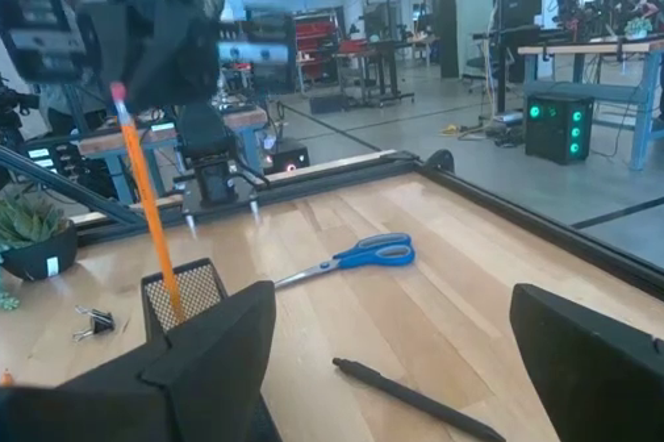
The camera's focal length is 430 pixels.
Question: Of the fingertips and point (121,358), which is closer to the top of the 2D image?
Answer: the fingertips

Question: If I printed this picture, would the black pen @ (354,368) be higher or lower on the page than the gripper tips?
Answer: lower

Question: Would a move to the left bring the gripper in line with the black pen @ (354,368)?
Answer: yes

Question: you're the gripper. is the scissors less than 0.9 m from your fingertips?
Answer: yes

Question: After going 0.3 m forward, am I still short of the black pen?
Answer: no

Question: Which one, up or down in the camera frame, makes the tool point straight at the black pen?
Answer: down

